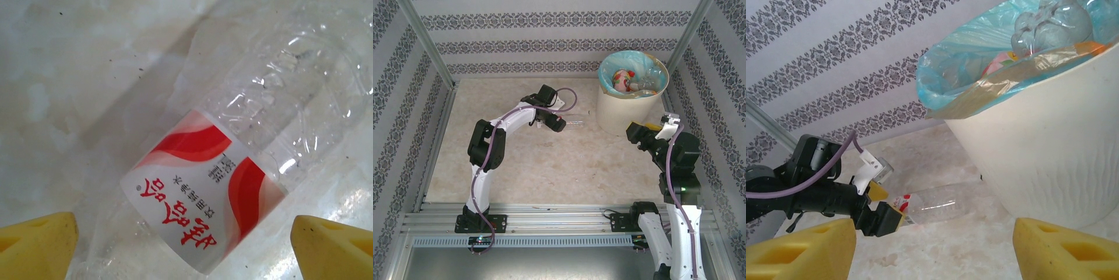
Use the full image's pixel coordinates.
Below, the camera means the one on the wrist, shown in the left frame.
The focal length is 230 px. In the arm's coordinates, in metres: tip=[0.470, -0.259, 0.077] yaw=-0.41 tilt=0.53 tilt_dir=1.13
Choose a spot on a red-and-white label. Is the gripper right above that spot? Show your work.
Red-and-white label: pixel (204, 216)
Where the gripper would land: (184, 225)
Error right in the picture ~ 0.007 m
Error up in the picture ~ 0.005 m
Picture right, in the arm's axes = (cos(yaw), sin(yaw)) = (cos(-0.41), sin(-0.41)) = (0.917, -0.399)
Picture up, in the arm's axes = (-sin(yaw), cos(yaw)) = (0.399, 0.917)
Move = error right * picture right + error up * picture up = 0.007 * (0.917, -0.399) + 0.005 * (0.399, 0.917) = (0.008, 0.002) m
New position = tip + move = (0.470, -0.259) + (0.008, 0.002) = (0.478, -0.257) m
Length of the move = sqrt(0.008**2 + 0.002**2) = 0.008 m
Lined up (within 0.02 m)? 0.008 < 0.02, so yes
